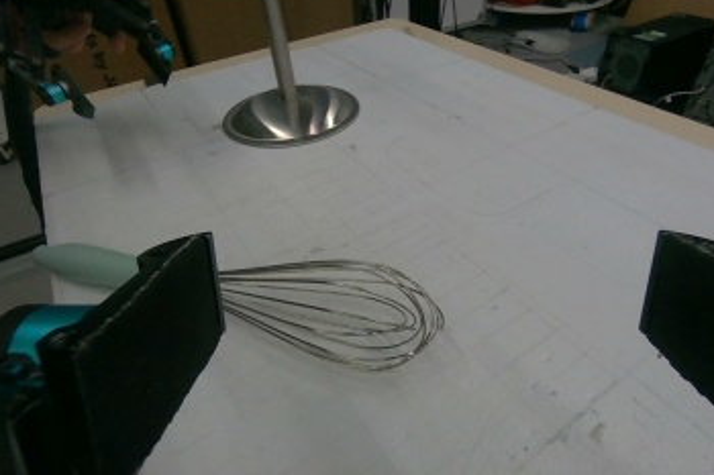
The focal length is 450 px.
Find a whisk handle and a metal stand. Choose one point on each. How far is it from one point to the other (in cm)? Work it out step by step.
Whisk handle: at (90, 266), depth ≈ 28.5 cm
Metal stand: at (292, 115), depth ≈ 46.5 cm
Offset in the image plane ≈ 17.2 cm
Depth offset = 46.5 − 28.5 = 18.0 cm
Distance = √(offset in the image plane² + depth offset²) = √(17.2² + 18.0²) = 24.9 cm
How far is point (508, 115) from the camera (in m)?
0.457
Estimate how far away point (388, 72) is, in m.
0.569
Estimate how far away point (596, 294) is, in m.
0.268
